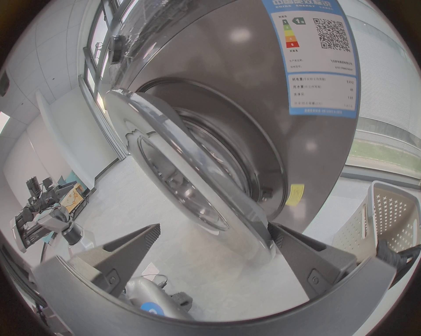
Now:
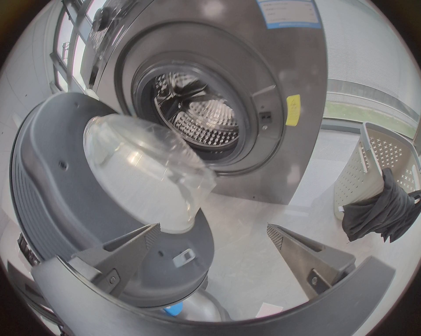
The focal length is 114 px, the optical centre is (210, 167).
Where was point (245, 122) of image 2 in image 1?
[245, 192]
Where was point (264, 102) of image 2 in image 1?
[268, 181]
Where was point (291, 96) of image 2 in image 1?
[295, 184]
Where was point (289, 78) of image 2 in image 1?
[298, 169]
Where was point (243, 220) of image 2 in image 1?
[234, 262]
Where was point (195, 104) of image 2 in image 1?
hidden
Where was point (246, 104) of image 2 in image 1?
[249, 178]
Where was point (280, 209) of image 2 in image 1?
[273, 257]
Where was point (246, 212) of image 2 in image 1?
[239, 254]
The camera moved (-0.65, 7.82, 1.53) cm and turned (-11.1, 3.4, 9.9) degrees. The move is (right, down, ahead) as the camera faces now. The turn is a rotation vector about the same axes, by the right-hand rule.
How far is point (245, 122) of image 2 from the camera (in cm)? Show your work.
In image 1: (245, 192)
Lens distortion: small
Corrected for the turn = (245, 192) rotated by (11.1, -3.4, -9.9) degrees = (239, 164)
Disparity in y = 164 - 122 = 42 px
Pixels from centre = 164 - 167 = -3 px
Depth = (focal length * move down - pixels from centre * move ahead) / disparity = (114 * 7.82 - (-3) * 1.53) / 42 = (891.48 - (-4.59)) / 42 = 896.07 / 42 = 21.3 cm
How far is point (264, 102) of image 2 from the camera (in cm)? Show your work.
In image 1: (268, 181)
Lens distortion: too large to triangulate
Depth ≈ 15.5 cm
